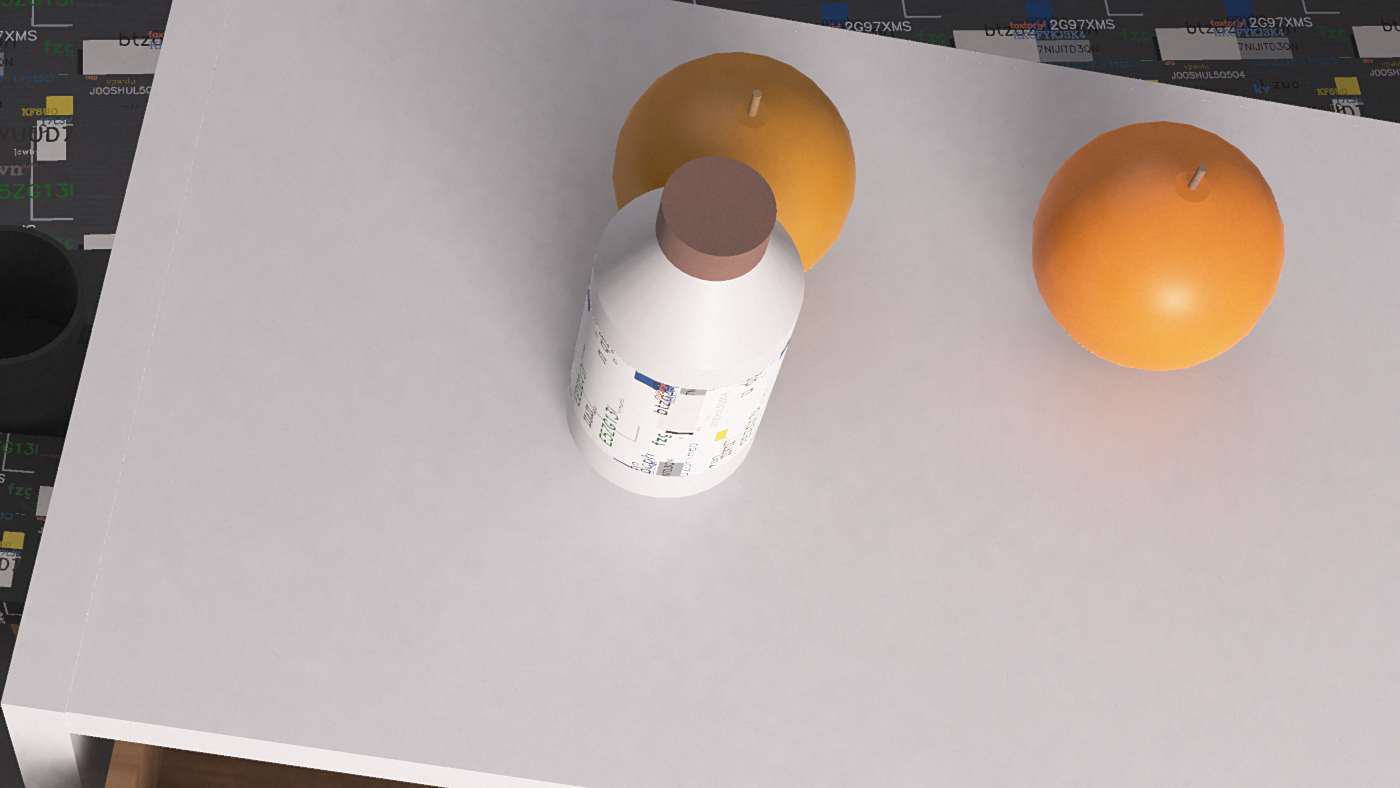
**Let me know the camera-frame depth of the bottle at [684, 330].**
about 67.8 cm

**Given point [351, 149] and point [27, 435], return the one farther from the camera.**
point [27, 435]

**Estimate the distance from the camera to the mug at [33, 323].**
about 126.3 cm

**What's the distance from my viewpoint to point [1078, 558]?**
about 76.6 cm

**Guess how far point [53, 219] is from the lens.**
about 208.0 cm

